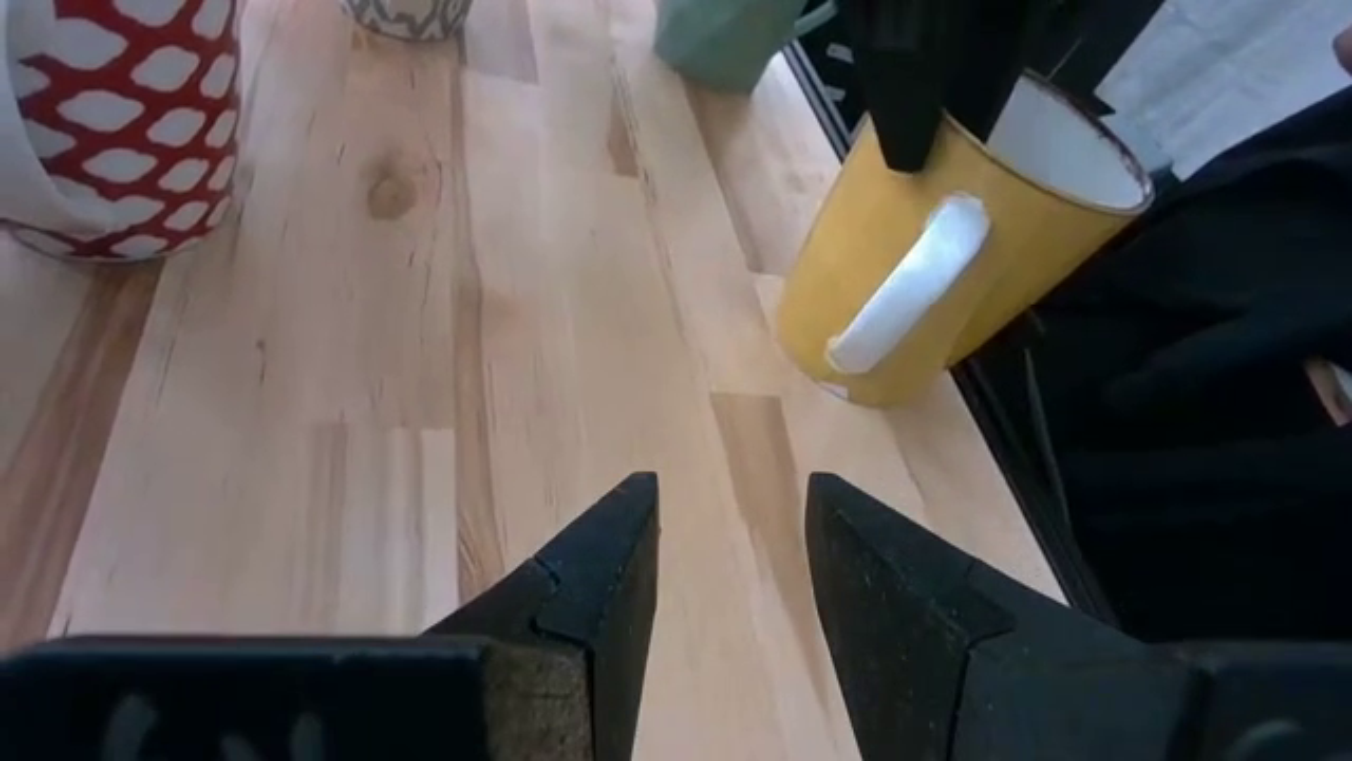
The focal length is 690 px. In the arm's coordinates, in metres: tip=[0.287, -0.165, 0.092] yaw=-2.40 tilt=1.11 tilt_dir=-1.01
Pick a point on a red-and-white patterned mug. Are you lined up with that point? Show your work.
Red-and-white patterned mug: at (106, 127)
Where the gripper would land if lowered straight down: (586, 697)
Error right in the image ~ -0.147 m
Error up in the image ~ 0.100 m
Image right, in the arm's axes = (cos(yaw), sin(yaw)) = (cos(-2.40), sin(-2.40)) = (-0.737, -0.675)
Image up, in the arm's axes = (-sin(yaw), cos(yaw)) = (0.675, -0.737)
Move = error right * image right + error up * image up = -0.147 * (-0.737, -0.675) + 0.100 * (0.675, -0.737) = (0.176, 0.026) m
Goal = tip + move = (0.287, -0.165) + (0.176, 0.026) = (0.463, -0.139) m
Distance to move = sqrt(0.176**2 + 0.026**2) = 0.178 m
Lined up (within 0.02 m)? 0.178 >= 0.02, so no
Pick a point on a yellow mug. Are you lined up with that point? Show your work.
Yellow mug: at (928, 267)
Where the gripper would land if lowered straight down: (586, 697)
Error right in the image ~ 0.074 m
Error up in the image ~ 0.109 m
Image right, in the arm's axes = (cos(yaw), sin(yaw)) = (cos(-2.40), sin(-2.40)) = (-0.737, -0.675)
Image up, in the arm's axes = (-sin(yaw), cos(yaw)) = (0.675, -0.737)
Move = error right * image right + error up * image up = 0.074 * (-0.737, -0.675) + 0.109 * (0.675, -0.737) = (0.019, -0.130) m
Goal = tip + move = (0.287, -0.165) + (0.019, -0.130) = (0.306, -0.295) m
Distance to move = sqrt(0.019**2 + (-0.130)**2) = 0.131 m
Lined up (within 0.02 m)? 0.131 >= 0.02, so no
